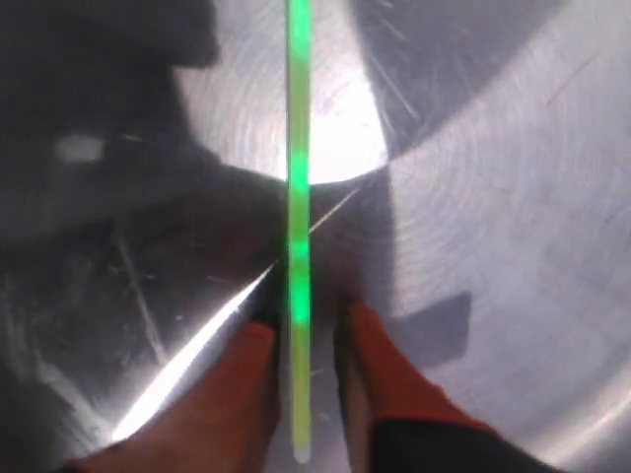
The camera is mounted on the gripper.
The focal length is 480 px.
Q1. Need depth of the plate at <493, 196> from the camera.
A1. Around 12.0 cm.

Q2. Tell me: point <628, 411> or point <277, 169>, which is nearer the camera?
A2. Point <277, 169>.

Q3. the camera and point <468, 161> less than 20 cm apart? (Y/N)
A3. Y.

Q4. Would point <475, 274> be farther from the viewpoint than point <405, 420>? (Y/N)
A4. Y.

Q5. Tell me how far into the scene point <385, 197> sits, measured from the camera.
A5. Around 11.6 cm.

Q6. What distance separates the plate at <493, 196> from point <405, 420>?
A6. Around 6.7 cm.

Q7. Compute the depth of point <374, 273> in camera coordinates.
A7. Around 12.0 cm.

